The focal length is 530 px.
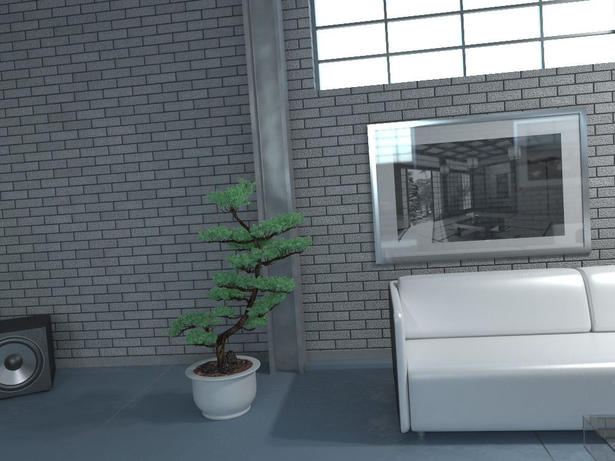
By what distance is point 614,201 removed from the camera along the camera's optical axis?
368 centimetres

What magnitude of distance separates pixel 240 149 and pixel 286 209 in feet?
2.03

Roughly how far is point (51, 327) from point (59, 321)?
3.4 inches

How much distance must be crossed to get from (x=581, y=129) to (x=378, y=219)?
151 centimetres

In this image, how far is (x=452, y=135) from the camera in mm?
3766

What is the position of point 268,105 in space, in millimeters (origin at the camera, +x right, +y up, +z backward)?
(-274, 873, -3715)

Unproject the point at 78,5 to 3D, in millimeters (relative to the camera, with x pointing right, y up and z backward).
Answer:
(-1745, 1718, -4056)

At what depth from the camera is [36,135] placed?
13.7ft

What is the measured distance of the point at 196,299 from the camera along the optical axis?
13.5 feet

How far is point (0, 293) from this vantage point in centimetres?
431

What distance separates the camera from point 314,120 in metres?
3.90

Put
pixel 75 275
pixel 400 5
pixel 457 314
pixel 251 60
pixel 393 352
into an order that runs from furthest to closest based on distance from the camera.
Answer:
pixel 75 275 > pixel 400 5 > pixel 251 60 > pixel 457 314 > pixel 393 352

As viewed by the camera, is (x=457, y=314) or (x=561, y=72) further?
(x=561, y=72)

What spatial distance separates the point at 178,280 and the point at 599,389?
9.51 feet

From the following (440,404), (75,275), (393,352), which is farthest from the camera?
(75,275)

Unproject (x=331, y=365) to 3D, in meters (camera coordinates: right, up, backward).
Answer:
(0.18, -0.98, -3.88)

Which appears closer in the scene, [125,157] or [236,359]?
[236,359]

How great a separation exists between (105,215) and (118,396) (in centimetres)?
140

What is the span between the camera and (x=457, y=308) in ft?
10.1

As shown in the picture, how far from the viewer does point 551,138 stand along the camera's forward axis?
3.69 metres

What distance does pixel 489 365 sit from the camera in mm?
2530

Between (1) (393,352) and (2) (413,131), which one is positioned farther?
(2) (413,131)

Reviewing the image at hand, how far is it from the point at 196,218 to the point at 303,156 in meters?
0.94
